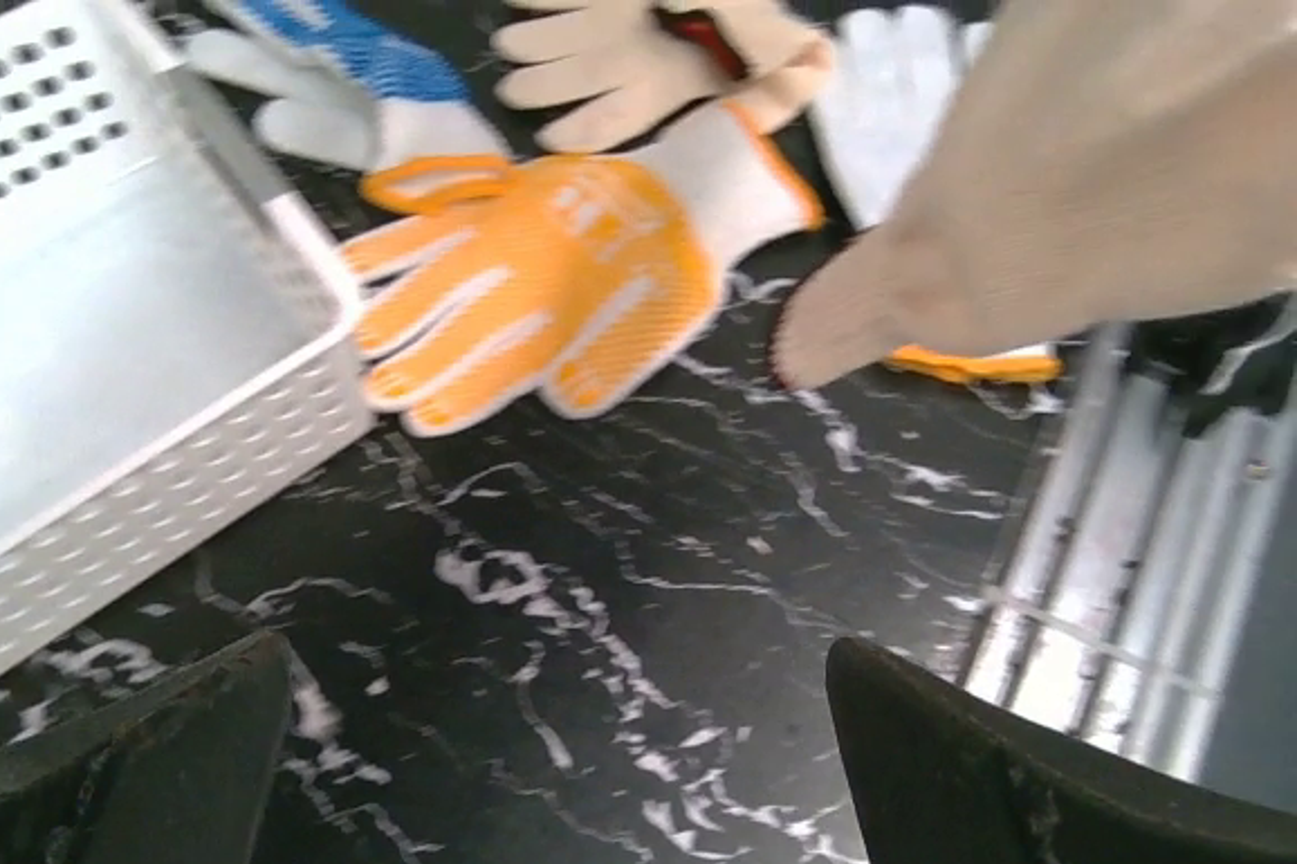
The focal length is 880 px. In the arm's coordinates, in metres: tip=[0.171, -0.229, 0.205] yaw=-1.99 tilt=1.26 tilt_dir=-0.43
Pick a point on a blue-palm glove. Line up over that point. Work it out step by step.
Blue-palm glove: at (371, 102)
Spot straight below the gripper: (536, 792)
Offset right in the picture ≈ -0.083 m
Offset up in the picture ≈ 0.302 m
Picture right, in the arm's axes = (cos(yaw), sin(yaw)) = (cos(-1.99), sin(-1.99)) = (-0.407, -0.913)
Picture up, in the arm's axes = (-sin(yaw), cos(yaw)) = (0.913, -0.407)
Move = offset right × picture right + offset up × picture up = -0.083 × (-0.407, -0.913) + 0.302 × (0.913, -0.407) = (0.310, -0.047) m
Goal = tip + move = (0.171, -0.229) + (0.310, -0.047) = (0.481, -0.276) m
Length of the move = √(0.310² + (-0.047)²) = 0.314 m
Already lined up (within 0.02 m)? 0.314 ≥ 0.02, so no
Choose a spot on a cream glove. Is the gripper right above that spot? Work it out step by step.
Cream glove: at (1105, 178)
Spot straight below the gripper: (536, 792)
Offset right in the picture ≈ 0.087 m
Offset up in the picture ≈ 0.072 m
Picture right, in the arm's axes = (cos(yaw), sin(yaw)) = (cos(-1.99), sin(-1.99)) = (-0.407, -0.913)
Picture up, in the arm's axes = (-sin(yaw), cos(yaw)) = (0.913, -0.407)
Move = offset right × picture right + offset up × picture up = 0.087 × (-0.407, -0.913) + 0.072 × (0.913, -0.407) = (0.030, -0.109) m
Goal = tip + move = (0.171, -0.229) + (0.030, -0.109) = (0.201, -0.338) m
Length of the move = √(0.030² + (-0.109)²) = 0.113 m
Lined up (within 0.02 m)? 0.113 ≥ 0.02, so no
